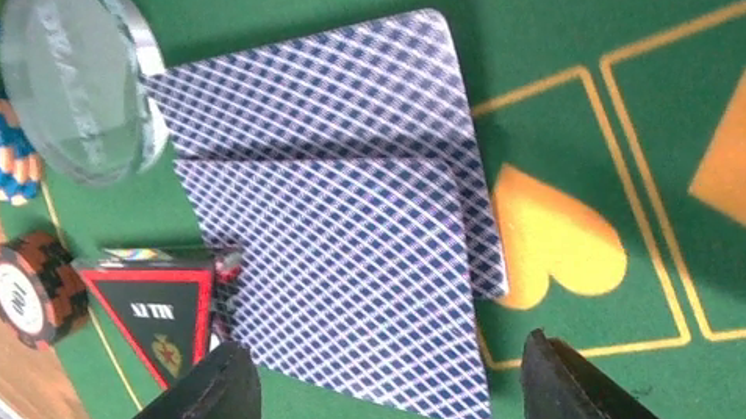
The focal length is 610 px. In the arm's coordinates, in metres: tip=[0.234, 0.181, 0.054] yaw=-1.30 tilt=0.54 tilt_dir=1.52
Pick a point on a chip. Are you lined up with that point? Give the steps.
Chip: pixel (33, 282)
Where the gripper would land: (484, 272)
Gap right in the image ≈ -0.151 m
Gap up in the image ≈ -0.035 m
Image right, in the arm's axes = (cos(yaw), sin(yaw)) = (cos(-1.30), sin(-1.30)) = (0.267, -0.964)
Image up, in the arm's axes = (-sin(yaw), cos(yaw)) = (0.964, 0.267)
Move = gap right × image right + gap up × image up = -0.151 × (0.267, -0.964) + (-0.035) × (0.964, 0.267) = (-0.074, 0.136) m
Target = tip + move = (0.234, 0.181) + (-0.074, 0.136) = (0.160, 0.317) m
Distance to move = √((-0.074)² + 0.136²) = 0.155 m
Lined up (within 0.02 m)? 0.155 ≥ 0.02, so no
